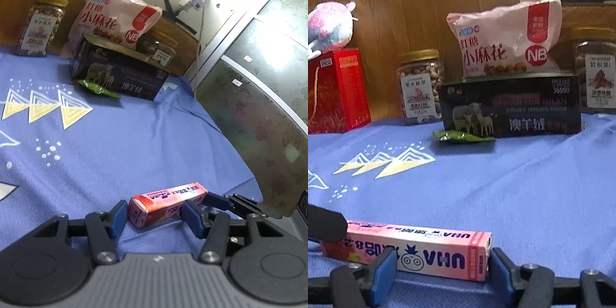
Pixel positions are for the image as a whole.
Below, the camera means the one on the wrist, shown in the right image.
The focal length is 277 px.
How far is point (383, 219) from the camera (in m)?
0.232
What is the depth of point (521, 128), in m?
0.364
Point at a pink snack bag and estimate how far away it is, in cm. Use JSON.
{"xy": [504, 38], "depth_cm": 46.1}
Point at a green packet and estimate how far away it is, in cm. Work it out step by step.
Position in the image: (463, 135)
Edges: (433, 135), (495, 139)
Size in pixels = sqrt((495 - 433)**2 + (139 - 135)**2) = 62 px
Physical size ~ 8.6 cm
Distance from the camera = focal length * physical size / size in pixels = 277 * 8.6 / 62 = 38.4 cm
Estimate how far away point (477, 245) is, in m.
0.126
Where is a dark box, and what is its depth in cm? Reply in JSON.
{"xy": [510, 106], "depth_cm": 35.7}
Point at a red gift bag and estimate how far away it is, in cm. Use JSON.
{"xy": [323, 92], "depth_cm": 56.6}
